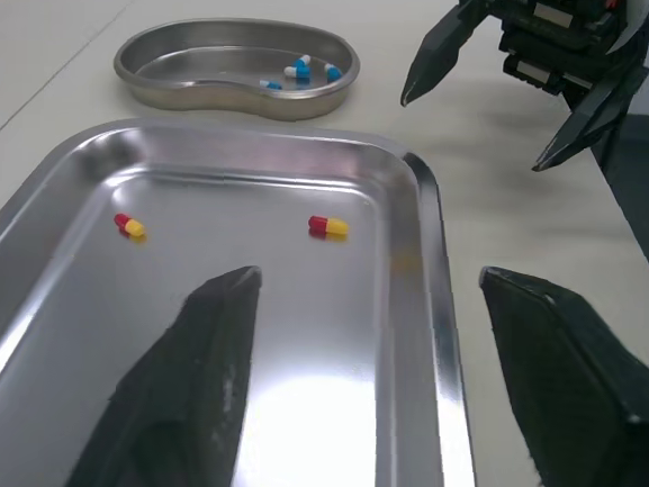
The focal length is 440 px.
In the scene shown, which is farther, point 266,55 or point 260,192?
point 266,55

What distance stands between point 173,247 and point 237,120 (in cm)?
10.6

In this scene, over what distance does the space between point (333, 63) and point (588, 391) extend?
327 mm

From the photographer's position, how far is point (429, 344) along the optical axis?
17.2 cm

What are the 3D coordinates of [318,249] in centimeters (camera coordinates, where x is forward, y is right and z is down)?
(23.7, -0.3, 0.3)

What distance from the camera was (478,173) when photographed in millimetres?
282

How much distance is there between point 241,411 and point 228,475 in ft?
0.035

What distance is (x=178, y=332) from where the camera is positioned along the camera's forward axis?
7.1cm

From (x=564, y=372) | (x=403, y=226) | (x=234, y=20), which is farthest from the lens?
(x=234, y=20)

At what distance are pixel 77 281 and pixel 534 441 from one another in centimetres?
21.8

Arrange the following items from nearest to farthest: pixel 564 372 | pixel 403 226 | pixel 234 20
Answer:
1. pixel 564 372
2. pixel 403 226
3. pixel 234 20

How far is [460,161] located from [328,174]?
0.300 ft

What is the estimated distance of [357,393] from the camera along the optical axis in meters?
0.184

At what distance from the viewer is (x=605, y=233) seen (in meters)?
0.252

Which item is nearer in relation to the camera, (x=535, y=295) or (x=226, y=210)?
(x=535, y=295)

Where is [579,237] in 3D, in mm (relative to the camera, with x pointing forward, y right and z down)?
(250, 147, -3)

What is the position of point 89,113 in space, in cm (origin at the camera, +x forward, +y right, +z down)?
(31.4, -16.7, -9.3)

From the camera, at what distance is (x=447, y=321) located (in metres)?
0.177

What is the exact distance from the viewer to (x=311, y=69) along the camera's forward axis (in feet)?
1.133

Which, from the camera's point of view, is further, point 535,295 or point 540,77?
point 540,77

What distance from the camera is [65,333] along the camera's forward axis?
0.670 feet

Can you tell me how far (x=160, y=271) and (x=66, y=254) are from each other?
2.02 inches

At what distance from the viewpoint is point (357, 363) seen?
0.193m
